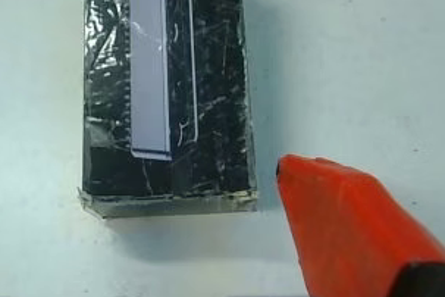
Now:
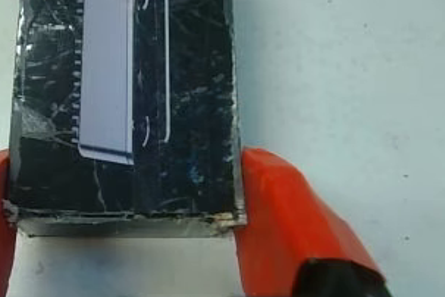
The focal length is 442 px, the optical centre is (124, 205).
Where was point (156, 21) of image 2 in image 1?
[184, 49]
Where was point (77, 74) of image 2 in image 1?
[127, 97]
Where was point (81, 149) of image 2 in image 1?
[133, 151]
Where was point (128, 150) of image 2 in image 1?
[167, 150]
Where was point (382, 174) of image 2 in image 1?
[394, 150]
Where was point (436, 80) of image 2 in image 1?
out of view
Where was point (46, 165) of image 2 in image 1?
[109, 165]
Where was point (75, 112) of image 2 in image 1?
[127, 125]
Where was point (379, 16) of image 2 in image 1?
[396, 9]
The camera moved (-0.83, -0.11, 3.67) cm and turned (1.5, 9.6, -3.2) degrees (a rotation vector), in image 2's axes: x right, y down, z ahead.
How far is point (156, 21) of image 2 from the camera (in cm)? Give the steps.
Same point in image 1: (184, 49)
Lens distortion: small
With the camera's turn undone = (184, 49) rotated by (-1.5, -9.6, 3.2) degrees = (118, 65)
Disparity in y = 65 - 21 = 44 px
Pixels from centre = 65 - 205 = -140 px
Depth = (focal length * move down - pixels from centre * move ahead) / disparity = (442 * (-0.11) - (-140) * 3.67) / 44 = (-48.62 - (-513.8)) / 44 = 465.18 / 44 = 10.6 cm
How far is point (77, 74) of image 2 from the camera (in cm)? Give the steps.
Same point in image 1: (127, 97)
Lens distortion: small
With the camera's turn undone = (127, 97) rotated by (-1.5, -9.6, 3.2) degrees = (58, 106)
Disparity in y = 106 - 74 = 32 px
Pixels from centre = 106 - 205 = -99 px
Depth = (focal length * move down - pixels from centre * move ahead) / disparity = (442 * (-0.11) - (-99) * 3.67) / 32 = (-48.62 - (-363.33)) / 32 = 314.71 / 32 = 9.8 cm
